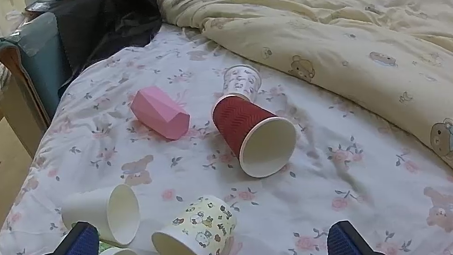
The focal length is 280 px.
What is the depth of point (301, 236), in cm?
29.2
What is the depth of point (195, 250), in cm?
23.9
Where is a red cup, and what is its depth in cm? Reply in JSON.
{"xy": [254, 136], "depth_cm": 33.8}
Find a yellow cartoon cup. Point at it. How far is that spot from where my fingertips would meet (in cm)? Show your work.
Where the fingertips would meet: at (214, 221), depth ≈ 12.9 cm
Yellow cartoon cup: at (197, 240), depth ≈ 24.8 cm
Forward = object depth - fingertip depth = 24.8 - 12.9 = 11.9 cm
Right of the fingertips ≈ -1.5 cm
Down from the fingertips ≈ 5.2 cm
Straight-line distance = √(forward² + right² + down²) = √(11.9² + (-1.5)² + 5.2²) = 13.1 cm
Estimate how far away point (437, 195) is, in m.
0.268
